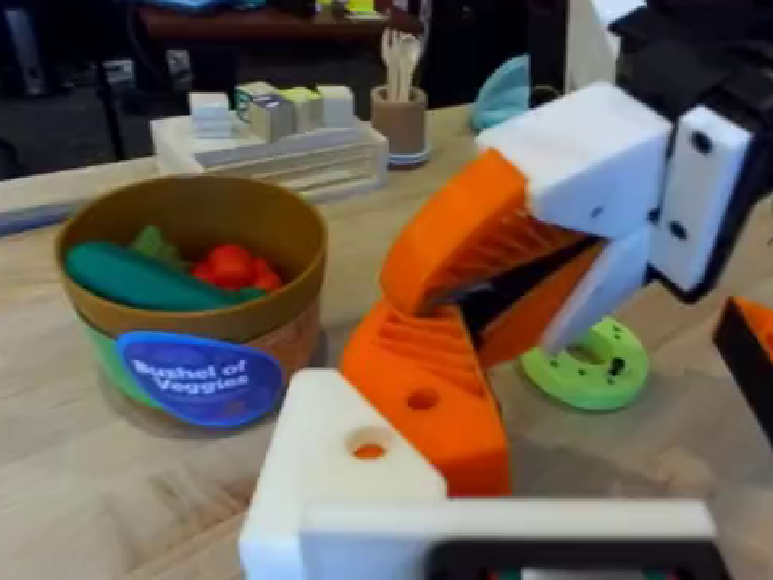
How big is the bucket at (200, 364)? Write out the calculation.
Actual span ≈ 15.1 cm
Edges: (191, 176), (191, 422)
Apparent span = 422 - 176 = 246 px
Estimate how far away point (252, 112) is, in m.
0.518
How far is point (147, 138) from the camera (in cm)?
236.9
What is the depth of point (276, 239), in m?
0.385
